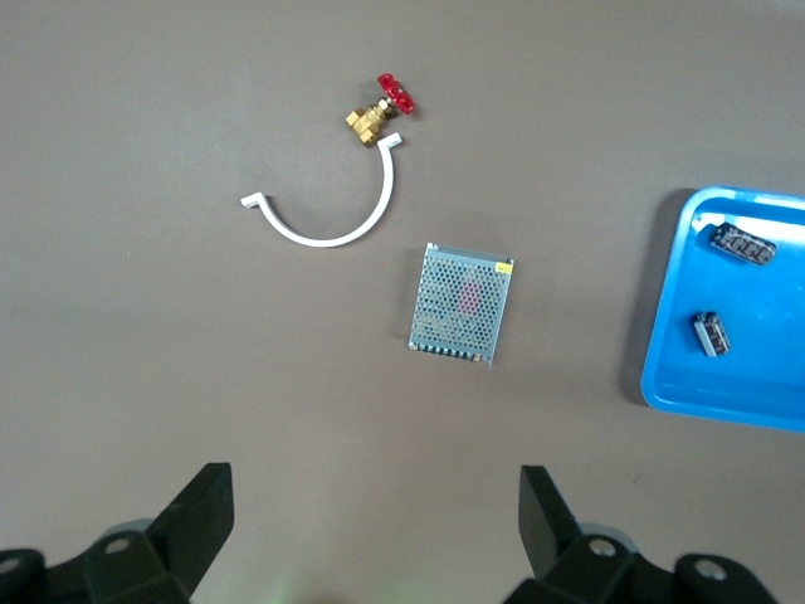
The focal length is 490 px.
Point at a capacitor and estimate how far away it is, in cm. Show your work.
Position in the image: (743, 243)
Edges: (712, 231), (771, 257)
Span in pixels = √((771 - 712)² + (257 - 231)²) = 64 px
Actual span ≈ 6.8 cm
Distance from the camera = focal length × actual span / span in pixels = 490 × 6.8 / 64 = 52.1 cm
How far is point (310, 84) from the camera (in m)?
0.560
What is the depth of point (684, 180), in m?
0.559
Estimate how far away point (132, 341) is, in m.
0.622
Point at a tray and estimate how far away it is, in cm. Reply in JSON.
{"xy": [664, 371], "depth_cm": 59.5}
